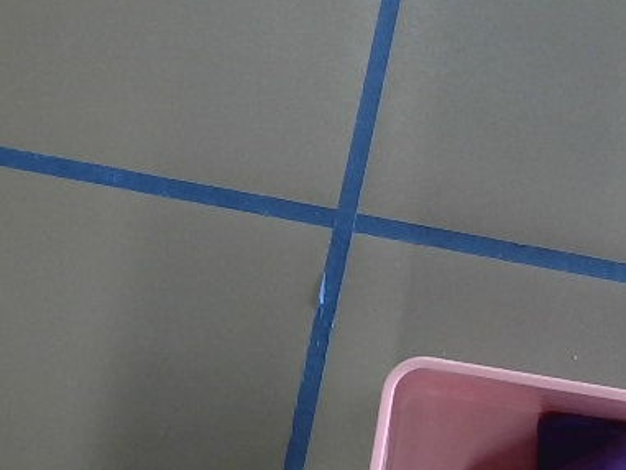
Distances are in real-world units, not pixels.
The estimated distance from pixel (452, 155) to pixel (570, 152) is 6.3 cm.
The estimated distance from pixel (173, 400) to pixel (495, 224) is 18.7 cm.
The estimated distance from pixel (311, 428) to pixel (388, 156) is 14.6 cm.
